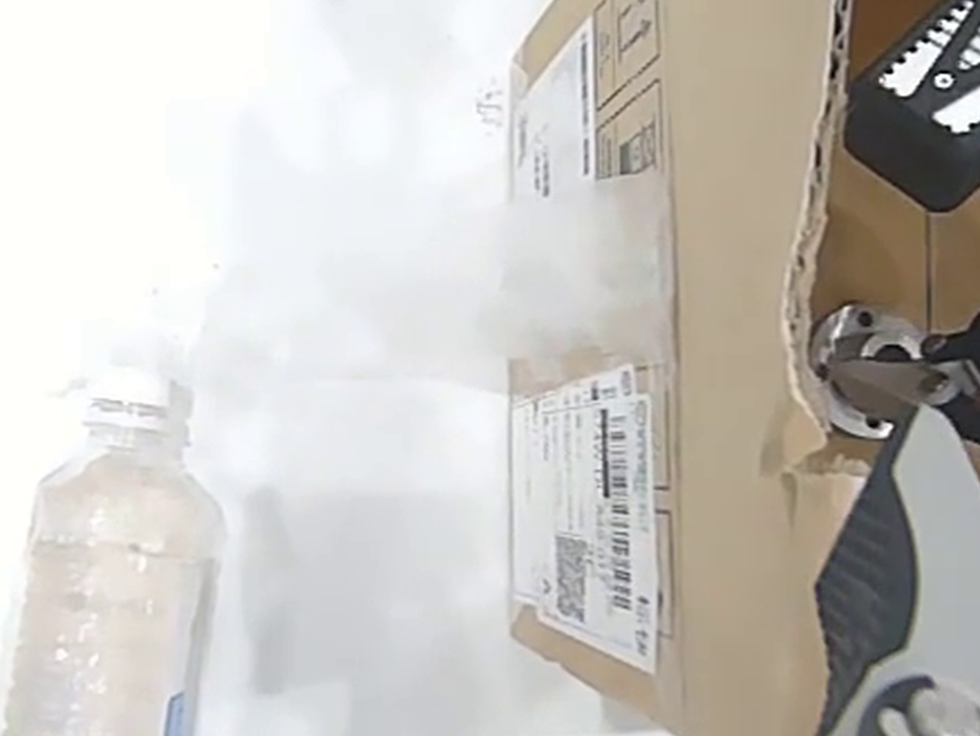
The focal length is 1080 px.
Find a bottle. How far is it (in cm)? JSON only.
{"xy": [90, 734], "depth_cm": 34.6}
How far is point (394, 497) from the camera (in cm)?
42.2
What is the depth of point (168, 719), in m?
0.357
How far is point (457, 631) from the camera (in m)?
0.421
